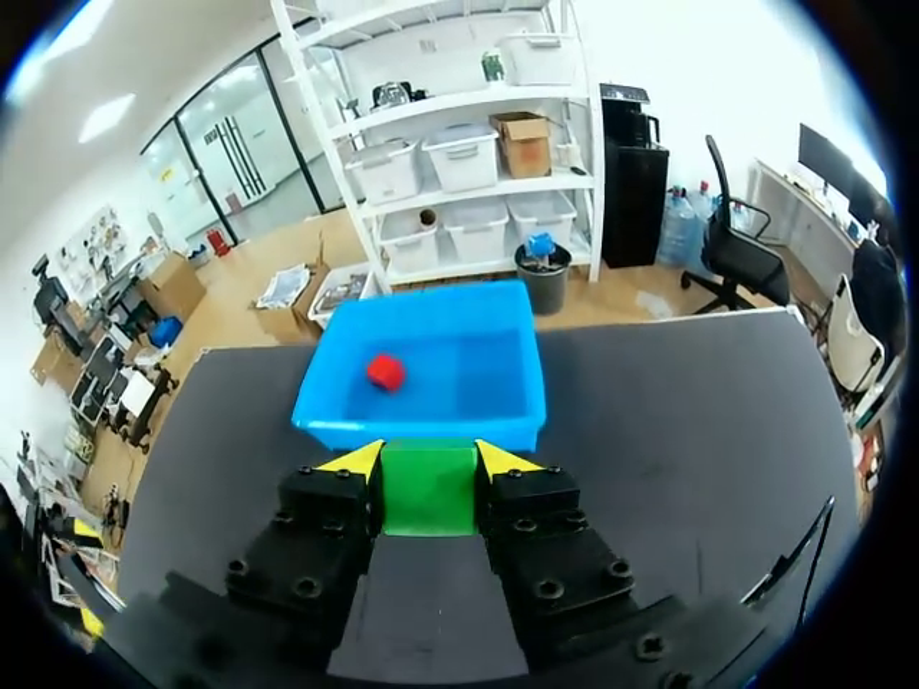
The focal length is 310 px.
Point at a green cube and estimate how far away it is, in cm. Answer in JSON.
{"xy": [428, 474], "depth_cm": 10.2}
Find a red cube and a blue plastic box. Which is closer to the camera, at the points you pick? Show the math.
Red cube: at (384, 372), depth ≈ 32.1 cm
Blue plastic box: at (461, 338), depth ≈ 36.8 cm
Compare the depths: 32.1 < 36.8
Closer to the camera: red cube
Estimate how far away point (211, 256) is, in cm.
322.9
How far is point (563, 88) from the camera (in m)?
0.791
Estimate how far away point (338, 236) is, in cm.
248.9
